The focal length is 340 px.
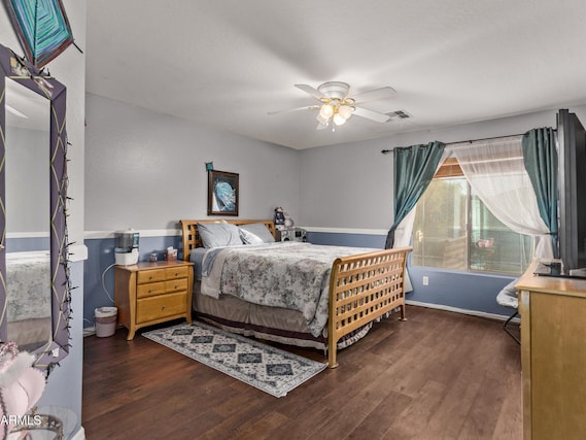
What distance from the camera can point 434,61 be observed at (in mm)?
2553

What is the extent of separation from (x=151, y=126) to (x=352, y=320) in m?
3.04

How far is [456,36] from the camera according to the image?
87.0 inches

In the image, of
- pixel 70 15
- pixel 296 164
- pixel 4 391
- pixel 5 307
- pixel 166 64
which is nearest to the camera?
pixel 4 391

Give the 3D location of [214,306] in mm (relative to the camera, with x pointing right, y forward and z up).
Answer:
(-825, 3578, -914)

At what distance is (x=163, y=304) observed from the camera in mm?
3472

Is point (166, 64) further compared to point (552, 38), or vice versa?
point (166, 64)

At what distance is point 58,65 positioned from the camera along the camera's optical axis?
1492 mm

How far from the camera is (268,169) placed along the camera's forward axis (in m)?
5.34

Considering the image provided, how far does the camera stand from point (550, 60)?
251 centimetres

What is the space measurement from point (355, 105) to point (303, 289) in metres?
1.84

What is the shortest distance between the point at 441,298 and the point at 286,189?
2870mm

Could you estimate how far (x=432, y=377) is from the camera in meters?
2.49

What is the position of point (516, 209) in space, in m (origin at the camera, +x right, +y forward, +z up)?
(2.53, 3.78, 0.12)

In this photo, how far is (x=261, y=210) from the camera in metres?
5.25

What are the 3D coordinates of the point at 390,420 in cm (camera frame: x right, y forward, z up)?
(57, 195, -117)

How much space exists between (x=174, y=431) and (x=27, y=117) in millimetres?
1674

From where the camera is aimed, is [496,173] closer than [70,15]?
No

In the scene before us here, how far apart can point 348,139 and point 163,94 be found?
2741mm

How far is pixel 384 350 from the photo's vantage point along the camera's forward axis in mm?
2983

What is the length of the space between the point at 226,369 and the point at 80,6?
7.93 ft

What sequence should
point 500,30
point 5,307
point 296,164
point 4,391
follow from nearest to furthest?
1. point 4,391
2. point 5,307
3. point 500,30
4. point 296,164

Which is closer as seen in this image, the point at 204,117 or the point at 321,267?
the point at 321,267
